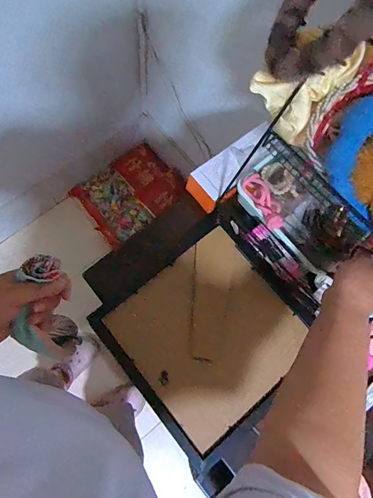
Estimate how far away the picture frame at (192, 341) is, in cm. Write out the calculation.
Opposite edges: (158, 272), (260, 400)
True size: about 25.4 cm
Size in pixels = sqrt((260 - 158)^2 + (400 - 272)^2) = 164 px
Focal length: about 340 px
Depth = focal length * true size / size in pixels = 340 * 25.4 / 164 = 52.7 cm
